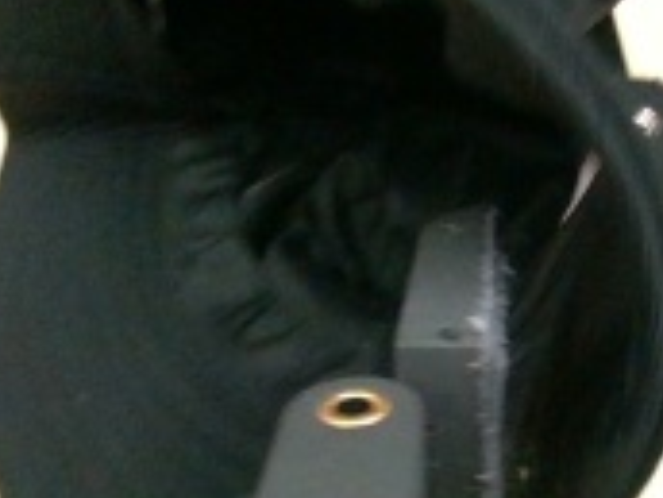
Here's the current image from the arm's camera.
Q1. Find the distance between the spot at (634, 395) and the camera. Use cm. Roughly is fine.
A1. 9

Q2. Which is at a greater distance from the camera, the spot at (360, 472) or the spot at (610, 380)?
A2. spot at (610, 380)

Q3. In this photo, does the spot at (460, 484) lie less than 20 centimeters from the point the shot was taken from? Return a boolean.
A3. true

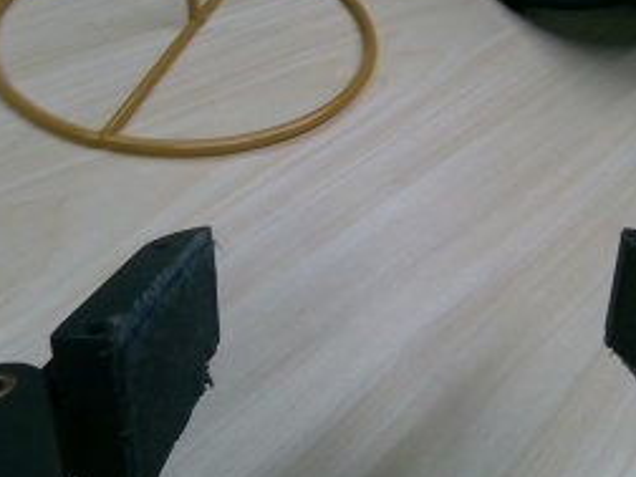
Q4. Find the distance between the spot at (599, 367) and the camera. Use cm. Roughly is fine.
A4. 16

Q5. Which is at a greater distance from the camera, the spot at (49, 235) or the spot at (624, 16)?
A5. spot at (624, 16)

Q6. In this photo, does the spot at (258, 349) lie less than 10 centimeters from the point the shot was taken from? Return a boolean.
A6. false

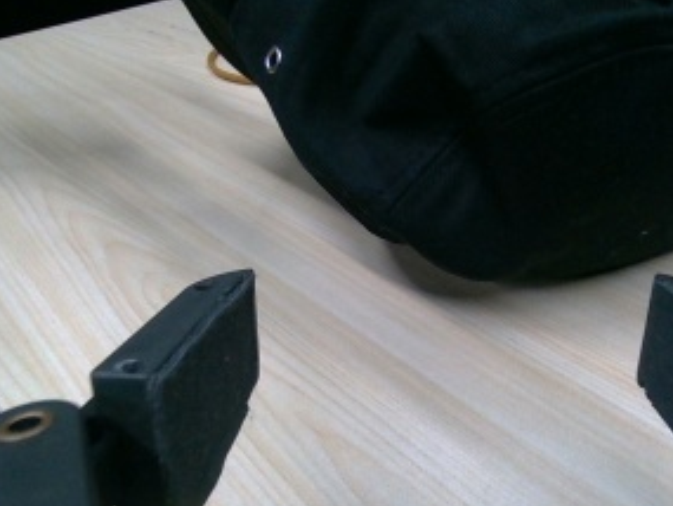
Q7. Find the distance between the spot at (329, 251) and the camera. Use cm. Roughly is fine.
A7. 24

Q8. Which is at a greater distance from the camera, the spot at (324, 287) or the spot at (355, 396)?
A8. spot at (324, 287)

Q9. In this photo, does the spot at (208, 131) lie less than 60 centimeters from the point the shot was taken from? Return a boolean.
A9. true

